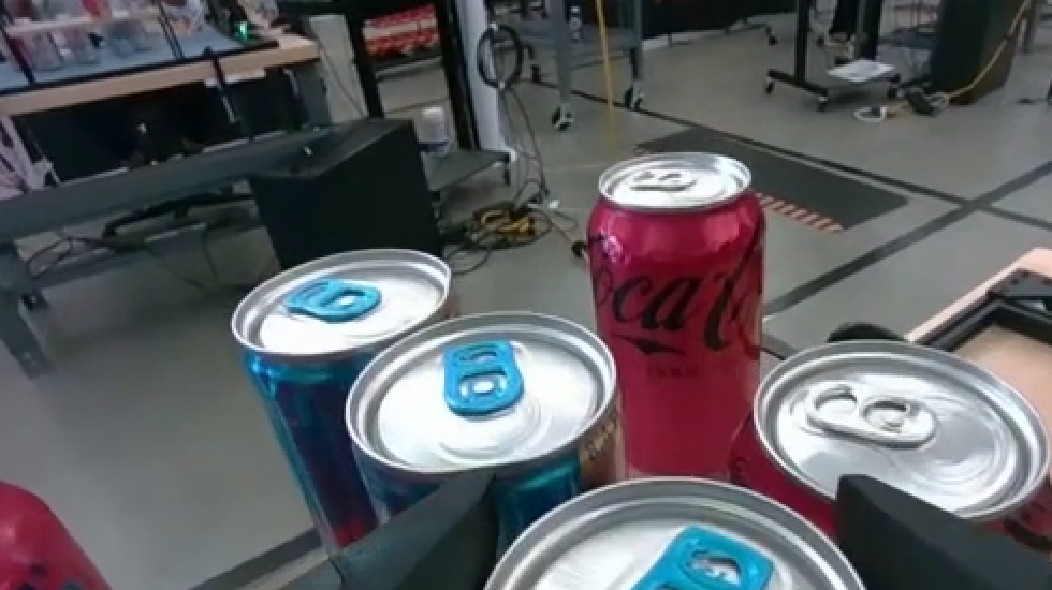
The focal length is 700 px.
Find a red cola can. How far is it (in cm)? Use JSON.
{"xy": [677, 312], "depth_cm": 24.0}
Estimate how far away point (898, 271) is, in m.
2.42
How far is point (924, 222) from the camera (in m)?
2.72
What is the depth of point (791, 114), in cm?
390.1
